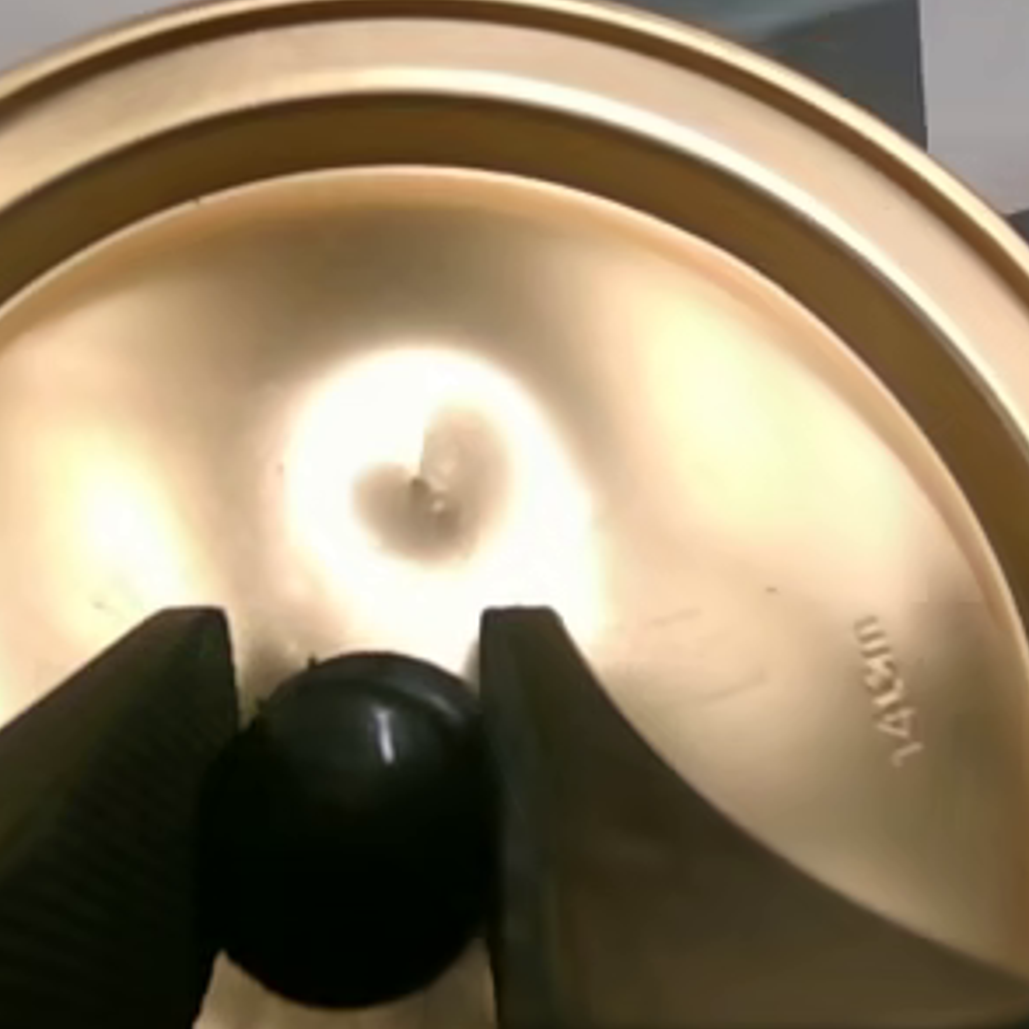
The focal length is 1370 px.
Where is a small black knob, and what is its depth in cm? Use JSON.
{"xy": [351, 803], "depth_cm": 11.3}
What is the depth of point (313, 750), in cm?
11.5
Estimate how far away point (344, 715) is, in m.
0.116
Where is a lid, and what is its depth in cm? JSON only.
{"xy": [358, 313], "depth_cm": 14.6}
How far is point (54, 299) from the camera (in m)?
0.147
